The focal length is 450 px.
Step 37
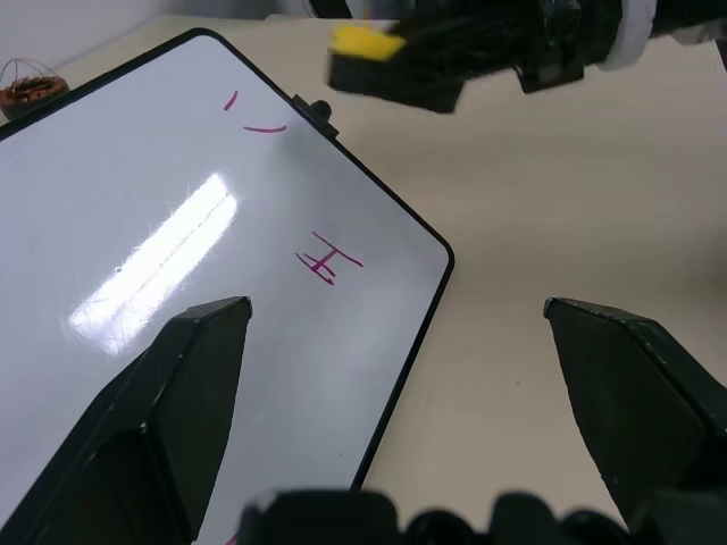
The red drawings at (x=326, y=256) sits 23 cm from the camera.
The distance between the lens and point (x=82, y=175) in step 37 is 18 cm.
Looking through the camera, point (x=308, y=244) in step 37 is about 23 cm away.
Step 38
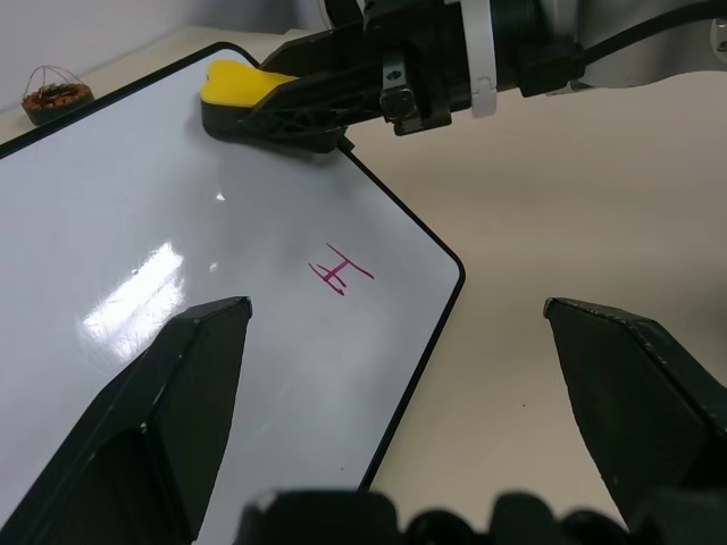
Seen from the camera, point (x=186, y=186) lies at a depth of 21 cm.
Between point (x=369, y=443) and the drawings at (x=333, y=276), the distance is 8 cm.
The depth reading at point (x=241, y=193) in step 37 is 22 cm.
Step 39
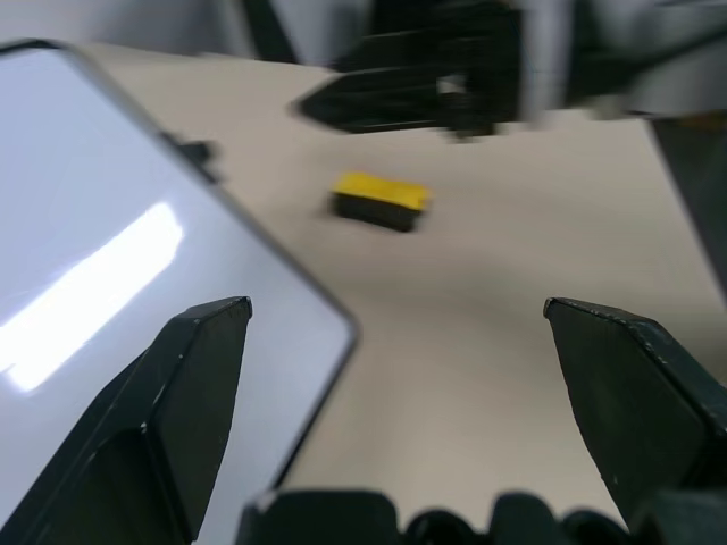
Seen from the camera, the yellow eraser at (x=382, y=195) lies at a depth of 33 cm.
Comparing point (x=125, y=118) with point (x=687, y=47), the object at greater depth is point (x=125, y=118).
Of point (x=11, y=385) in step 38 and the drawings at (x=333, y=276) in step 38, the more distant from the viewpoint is the drawings at (x=333, y=276) in step 38.
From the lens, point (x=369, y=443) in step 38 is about 21 cm away.
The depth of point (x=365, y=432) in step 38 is 21 cm.
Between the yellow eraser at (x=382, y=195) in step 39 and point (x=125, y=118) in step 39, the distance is 18 cm.
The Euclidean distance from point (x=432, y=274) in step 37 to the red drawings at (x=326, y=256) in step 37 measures 7 cm.
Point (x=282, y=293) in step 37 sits 21 cm from the camera.
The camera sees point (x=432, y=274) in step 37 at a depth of 27 cm.
